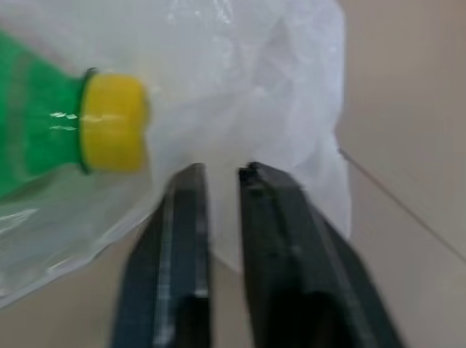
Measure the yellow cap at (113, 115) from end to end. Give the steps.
True size ≈ 2.9 cm
Endpoints: (110, 171), (116, 73)
Size in pixels = √((116 − 110)² + (171 − 73)²) = 98 px
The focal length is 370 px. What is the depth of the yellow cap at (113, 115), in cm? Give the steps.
Depth = focal length × true size / size in pixels = 370 × 2.9 / 98 = 10.9 cm
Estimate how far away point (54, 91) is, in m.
0.101
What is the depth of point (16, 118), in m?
0.097
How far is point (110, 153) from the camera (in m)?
0.101
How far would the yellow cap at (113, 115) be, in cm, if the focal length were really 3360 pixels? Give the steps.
Depth = focal length × true size / size in pixels = 3360 × 2.9 / 98 = 99.4 cm
